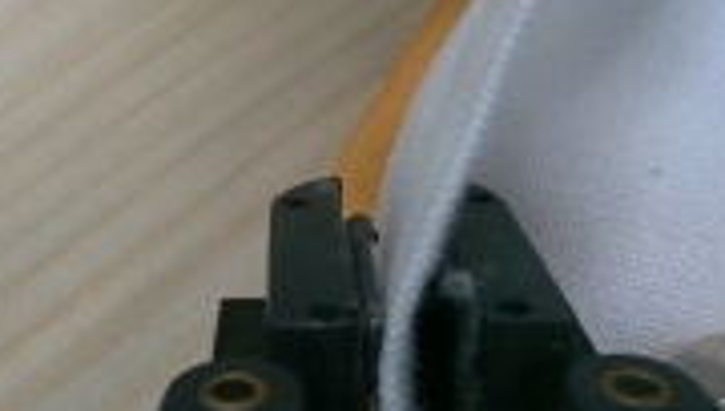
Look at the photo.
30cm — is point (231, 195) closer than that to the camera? yep
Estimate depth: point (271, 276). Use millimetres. Maybe 85mm.
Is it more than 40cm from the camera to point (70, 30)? nope
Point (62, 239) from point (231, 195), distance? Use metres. Approximately 0.027m.
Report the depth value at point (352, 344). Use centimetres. 7.8cm.
